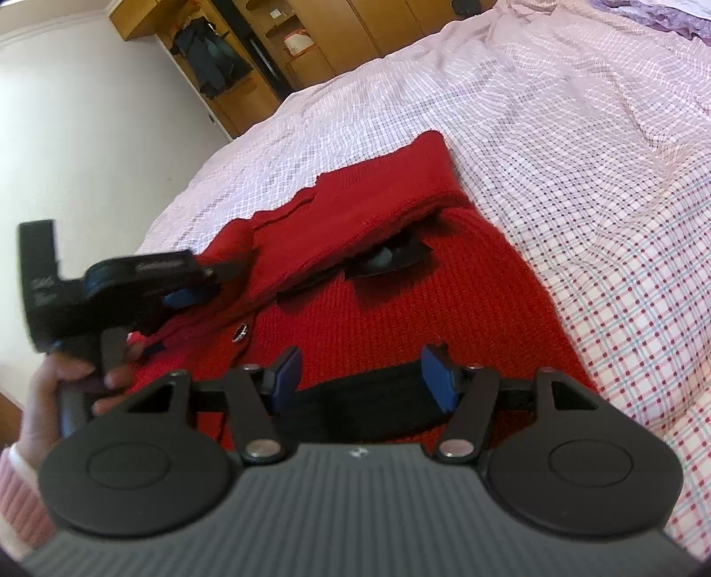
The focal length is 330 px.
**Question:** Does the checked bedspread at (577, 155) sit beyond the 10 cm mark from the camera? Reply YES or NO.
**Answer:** YES.

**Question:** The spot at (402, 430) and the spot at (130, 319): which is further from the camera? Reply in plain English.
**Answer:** Of the spot at (402, 430) and the spot at (130, 319), the more distant from the viewpoint is the spot at (130, 319).

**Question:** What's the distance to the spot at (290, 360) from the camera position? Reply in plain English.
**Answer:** The camera is separated from the spot at (290, 360) by 11.8 cm.

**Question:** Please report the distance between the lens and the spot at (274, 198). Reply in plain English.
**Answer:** The depth of the spot at (274, 198) is 48.9 cm.

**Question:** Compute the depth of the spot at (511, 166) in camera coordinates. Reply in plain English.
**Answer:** The image puts the spot at (511, 166) at a depth of 24.0 cm.

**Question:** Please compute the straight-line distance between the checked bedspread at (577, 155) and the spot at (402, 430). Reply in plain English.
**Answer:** Between the checked bedspread at (577, 155) and the spot at (402, 430), the distance is 23.7 cm.

